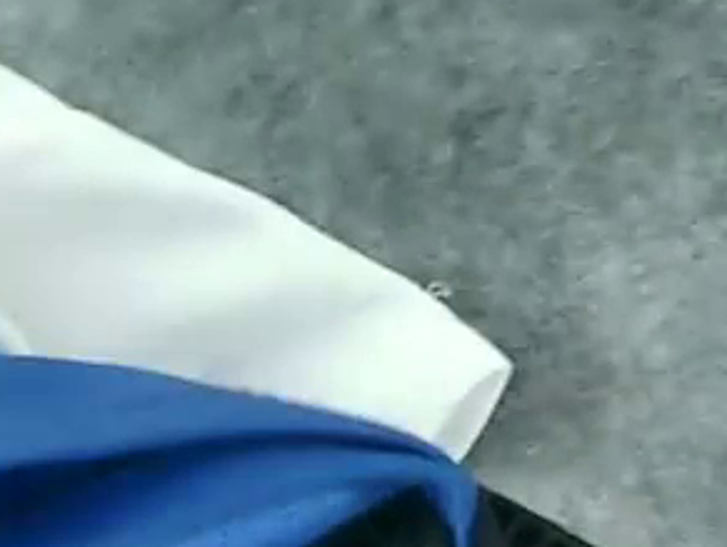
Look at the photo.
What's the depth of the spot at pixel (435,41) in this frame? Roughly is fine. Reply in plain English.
The spot at pixel (435,41) is at a depth of 6in.
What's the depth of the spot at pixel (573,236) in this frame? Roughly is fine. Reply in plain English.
The spot at pixel (573,236) is at a depth of 6in.
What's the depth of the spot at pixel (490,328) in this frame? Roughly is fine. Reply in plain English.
The spot at pixel (490,328) is at a depth of 6in.
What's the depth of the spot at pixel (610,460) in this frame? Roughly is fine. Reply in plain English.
The spot at pixel (610,460) is at a depth of 7in.
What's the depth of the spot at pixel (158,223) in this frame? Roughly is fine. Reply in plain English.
The spot at pixel (158,223) is at a depth of 6in.
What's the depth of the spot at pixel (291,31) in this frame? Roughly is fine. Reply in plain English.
The spot at pixel (291,31) is at a depth of 6in.
